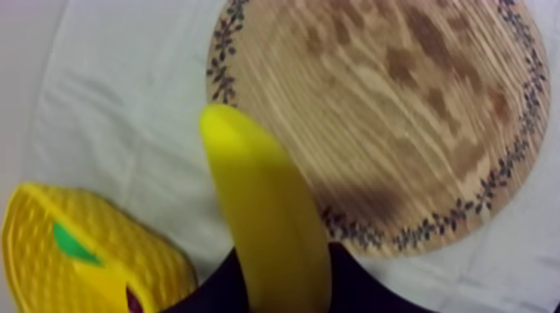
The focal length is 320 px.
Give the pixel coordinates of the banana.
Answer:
[260,208]

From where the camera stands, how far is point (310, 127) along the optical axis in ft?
0.947

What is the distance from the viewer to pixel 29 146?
36.8 centimetres

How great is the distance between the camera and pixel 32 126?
1.190 ft

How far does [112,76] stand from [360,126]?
0.289m

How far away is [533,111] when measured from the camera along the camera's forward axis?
23.0 cm

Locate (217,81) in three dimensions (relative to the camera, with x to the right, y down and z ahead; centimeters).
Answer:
(-6.1, -7.6, 30.3)

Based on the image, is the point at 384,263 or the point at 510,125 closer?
the point at 510,125

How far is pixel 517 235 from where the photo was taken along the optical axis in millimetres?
251

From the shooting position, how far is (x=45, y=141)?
1.264 feet

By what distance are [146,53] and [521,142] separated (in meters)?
0.400

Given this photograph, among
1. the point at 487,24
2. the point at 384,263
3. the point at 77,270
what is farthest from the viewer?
the point at 77,270

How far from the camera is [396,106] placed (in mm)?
269

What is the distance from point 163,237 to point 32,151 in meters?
0.256

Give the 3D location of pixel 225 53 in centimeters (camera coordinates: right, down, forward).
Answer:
(-5.3, -10.3, 29.9)

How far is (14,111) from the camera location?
0.324 meters

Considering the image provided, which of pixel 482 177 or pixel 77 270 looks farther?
pixel 77 270

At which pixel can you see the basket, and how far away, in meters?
[50, 242], 0.328 meters

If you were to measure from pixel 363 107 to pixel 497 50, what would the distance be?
143 mm
